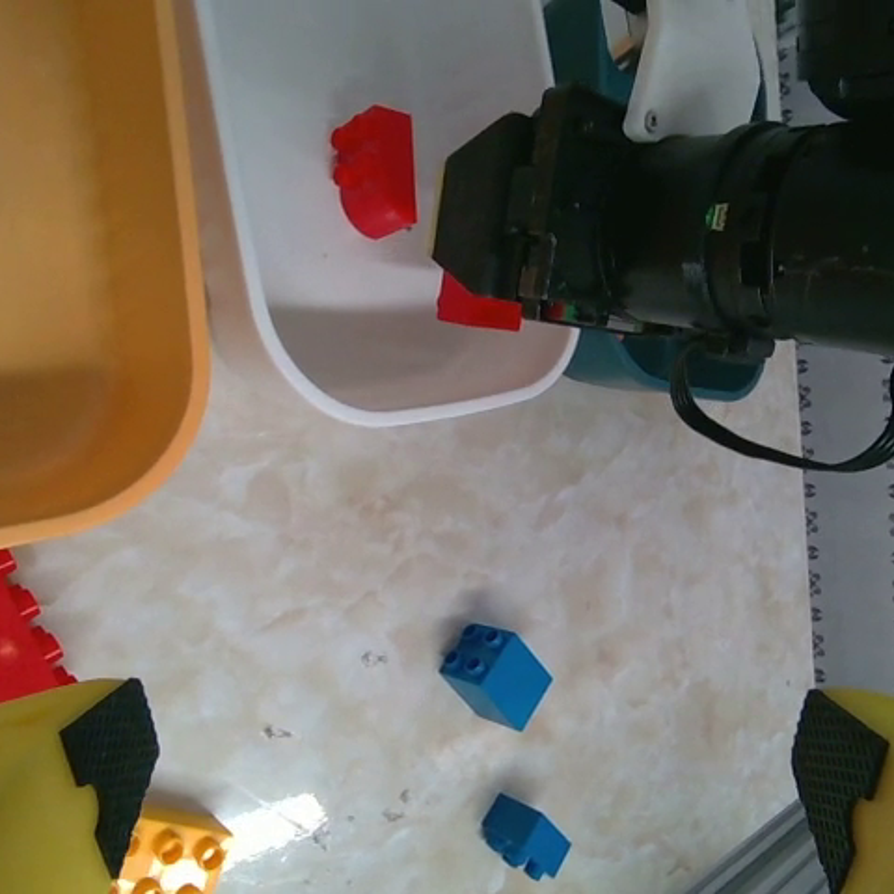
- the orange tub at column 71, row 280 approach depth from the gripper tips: 18.6 cm
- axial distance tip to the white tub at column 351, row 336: 25.0 cm
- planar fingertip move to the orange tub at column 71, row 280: left by 14.2 cm / up by 1.4 cm
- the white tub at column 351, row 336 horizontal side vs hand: left
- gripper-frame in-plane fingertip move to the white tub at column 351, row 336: left by 5.5 cm / down by 2.6 cm
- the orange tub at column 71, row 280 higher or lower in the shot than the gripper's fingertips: higher
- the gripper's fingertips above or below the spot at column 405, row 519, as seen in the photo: below
